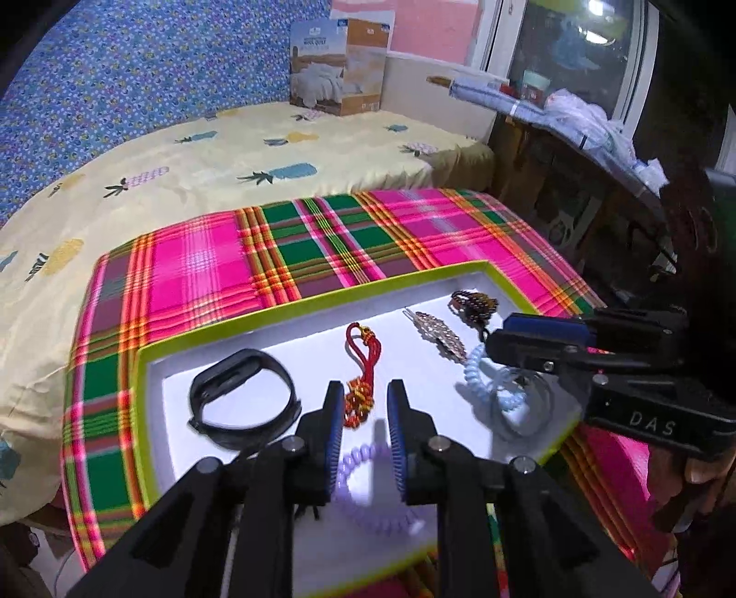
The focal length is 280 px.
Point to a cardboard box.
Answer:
[341,71]

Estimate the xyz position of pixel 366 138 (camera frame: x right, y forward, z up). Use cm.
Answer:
(0.8, 80.6, 59.0)

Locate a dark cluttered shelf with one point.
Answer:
[598,152]

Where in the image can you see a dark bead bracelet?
[474,304]

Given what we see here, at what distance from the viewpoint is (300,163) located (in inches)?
23.03

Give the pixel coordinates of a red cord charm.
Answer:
[370, 367]

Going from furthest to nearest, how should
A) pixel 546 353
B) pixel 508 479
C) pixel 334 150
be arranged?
pixel 334 150 → pixel 546 353 → pixel 508 479

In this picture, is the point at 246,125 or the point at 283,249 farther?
the point at 246,125

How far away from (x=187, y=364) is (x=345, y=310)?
4.44 inches

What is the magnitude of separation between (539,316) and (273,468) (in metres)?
0.16

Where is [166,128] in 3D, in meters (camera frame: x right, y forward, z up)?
(-0.829, 0.765, 0.787)

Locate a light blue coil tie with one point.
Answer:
(488, 384)

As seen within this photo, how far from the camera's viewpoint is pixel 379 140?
81.1cm

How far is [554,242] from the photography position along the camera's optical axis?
3.608ft

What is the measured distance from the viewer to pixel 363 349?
0.19 metres

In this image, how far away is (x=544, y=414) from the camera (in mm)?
164

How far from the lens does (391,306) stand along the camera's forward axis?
0.21 m

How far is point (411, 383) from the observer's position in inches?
7.06

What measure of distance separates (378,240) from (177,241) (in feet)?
0.69

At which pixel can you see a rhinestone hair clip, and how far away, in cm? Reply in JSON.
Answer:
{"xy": [439, 338], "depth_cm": 20.3}

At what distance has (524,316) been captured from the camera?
0.15 m

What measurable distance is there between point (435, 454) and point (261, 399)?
117 mm

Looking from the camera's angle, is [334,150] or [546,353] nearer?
[546,353]
